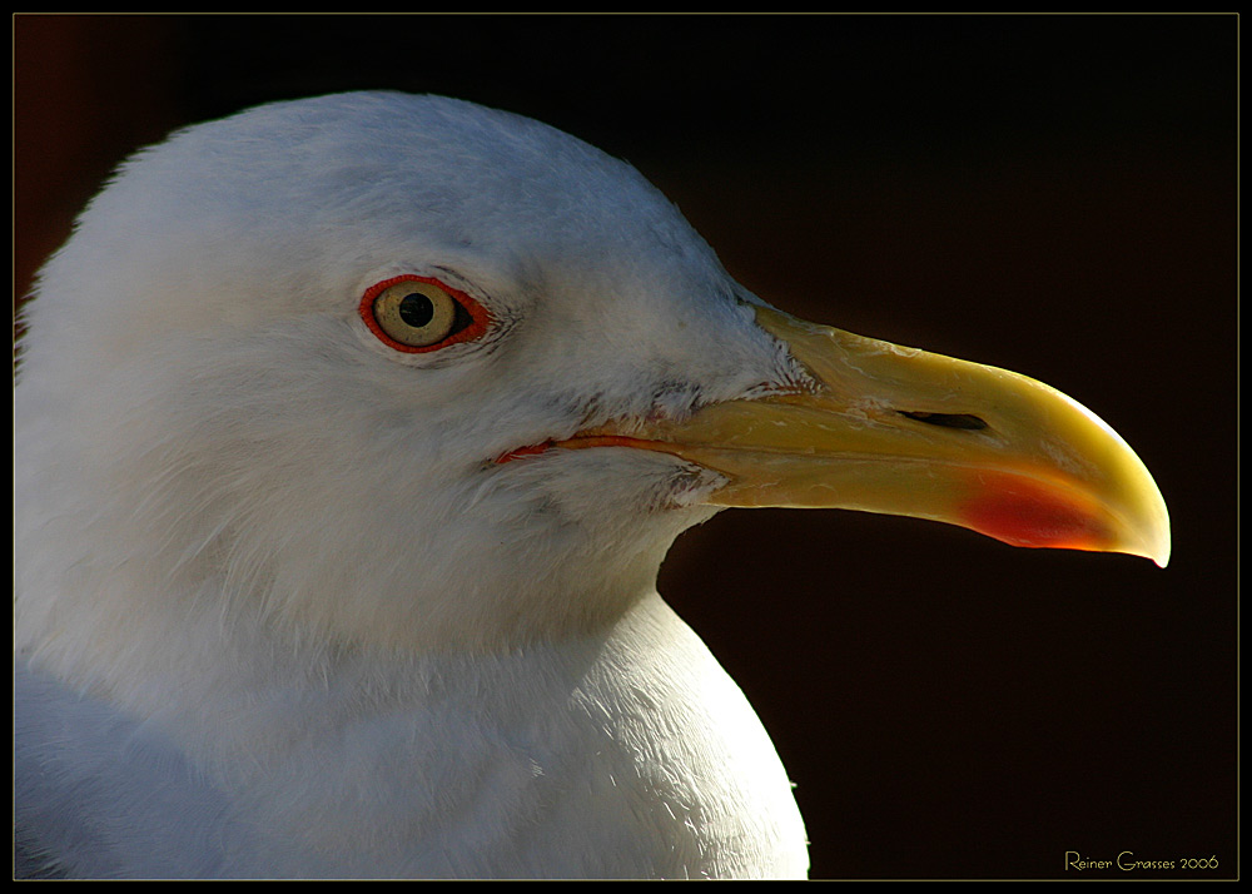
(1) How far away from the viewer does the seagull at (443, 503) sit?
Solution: ~7.9 in
